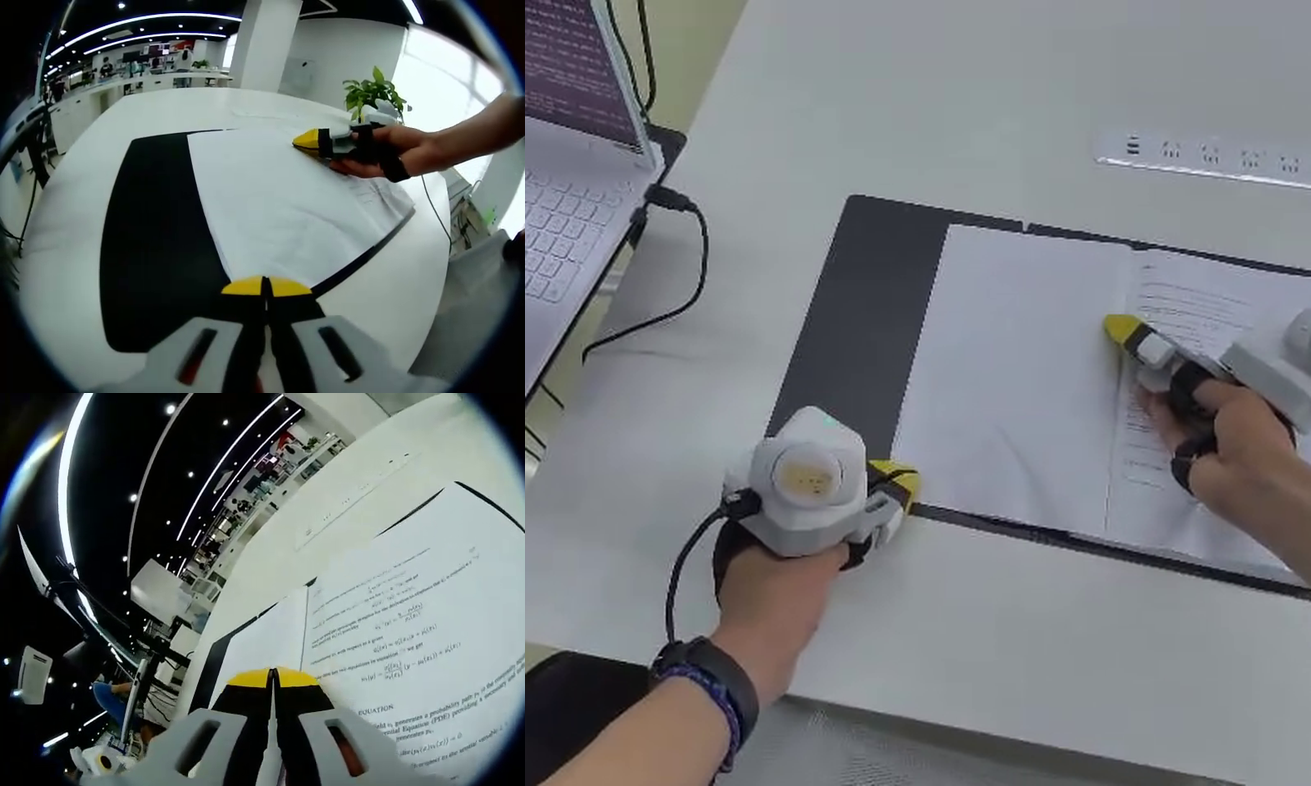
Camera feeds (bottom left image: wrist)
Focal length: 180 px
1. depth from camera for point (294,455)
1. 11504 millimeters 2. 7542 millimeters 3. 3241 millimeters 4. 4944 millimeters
3. 3241 millimeters
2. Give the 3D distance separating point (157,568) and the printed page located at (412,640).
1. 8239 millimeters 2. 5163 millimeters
2. 5163 millimeters
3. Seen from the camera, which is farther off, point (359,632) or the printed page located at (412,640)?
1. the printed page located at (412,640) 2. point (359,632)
2. point (359,632)
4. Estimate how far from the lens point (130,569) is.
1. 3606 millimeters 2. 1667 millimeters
1. 3606 millimeters
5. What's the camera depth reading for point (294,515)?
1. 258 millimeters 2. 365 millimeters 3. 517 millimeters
3. 517 millimeters
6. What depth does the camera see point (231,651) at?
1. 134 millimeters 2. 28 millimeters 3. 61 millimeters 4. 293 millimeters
4. 293 millimeters
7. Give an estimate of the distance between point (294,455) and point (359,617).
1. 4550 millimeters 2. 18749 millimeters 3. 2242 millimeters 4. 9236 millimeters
1. 4550 millimeters
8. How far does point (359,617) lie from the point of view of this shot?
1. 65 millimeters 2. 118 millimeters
2. 118 millimeters
